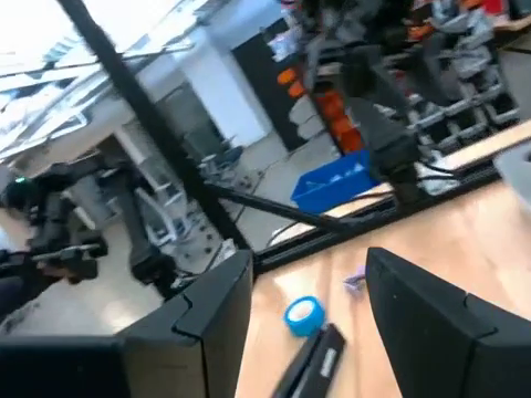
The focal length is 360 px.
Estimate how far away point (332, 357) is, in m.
0.46
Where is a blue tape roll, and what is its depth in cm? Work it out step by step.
Position in the image: (305, 314)
Opposite edges: (289, 326), (321, 305)
Span in pixels = √((321 - 289)² + (326 - 305)²) = 38 px
Real span ≈ 5.9 cm
Distance from the camera = focal length × real span / span in pixels = 360 × 5.9 / 38 = 55.9 cm
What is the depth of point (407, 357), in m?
0.08
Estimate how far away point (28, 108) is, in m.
4.38
